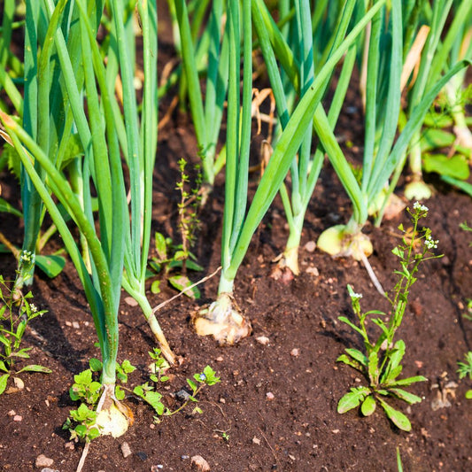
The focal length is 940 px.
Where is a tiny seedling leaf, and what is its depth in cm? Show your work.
Position in the image: (396, 417)
Edge pixels: (379, 399), (410, 430)
Size in the image = √((410 − 379)² + (430 − 399)²) = 44 px
Real size ≈ 3.7 cm
Distance from the camera = focal length × real size ÷ size in the image = 940 × 3.7 ÷ 44 = 79.0 cm
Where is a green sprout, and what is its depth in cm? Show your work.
Position in the image: (385, 342)
Edge pixels: (369, 414), (417, 202)
Size in the image = √((417 − 369)² + (414 − 202)²) = 217 px
Real size ≈ 18.7 cm
Distance from the camera = focal length × real size ÷ size in the image = 940 × 18.7 ÷ 217 = 81.0 cm
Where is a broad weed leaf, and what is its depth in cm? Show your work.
Position in the image: (406, 382)
Edge pixels: (385, 384), (426, 378)
Size in the image = √((426 − 385)² + (384 − 378)²) = 41 px
Real size ≈ 3.5 cm
Distance from the camera = focal length × real size ÷ size in the image = 940 × 3.5 ÷ 41 = 80.2 cm
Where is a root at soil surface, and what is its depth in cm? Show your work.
Position in the image: (222, 321)
Edge pixels: (193, 313), (251, 328)
Size in the image = √((251 − 193)² + (328 − 313)²) = 60 px
Real size ≈ 5.2 cm
Distance from the camera = focal length × real size ÷ size in the image = 940 × 5.2 ÷ 60 = 81.5 cm
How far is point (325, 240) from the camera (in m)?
0.930
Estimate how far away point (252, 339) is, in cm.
82.3
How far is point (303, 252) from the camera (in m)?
0.928
